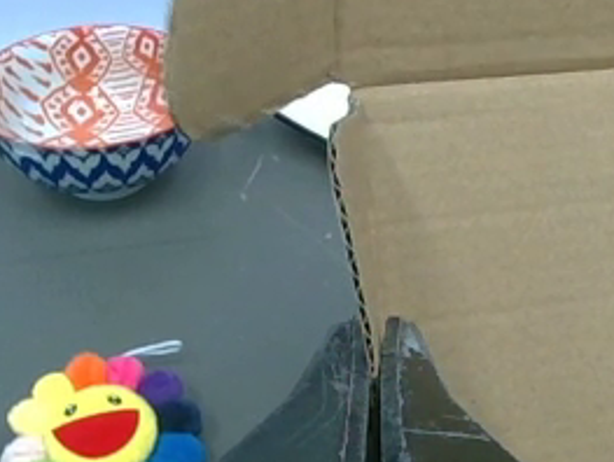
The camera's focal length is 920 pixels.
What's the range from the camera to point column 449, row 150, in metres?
0.173 m.
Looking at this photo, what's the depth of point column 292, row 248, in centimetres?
44.4 cm.
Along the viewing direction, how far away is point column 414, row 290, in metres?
0.170 m.
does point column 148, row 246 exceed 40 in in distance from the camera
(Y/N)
N.
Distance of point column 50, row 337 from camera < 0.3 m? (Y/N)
N.
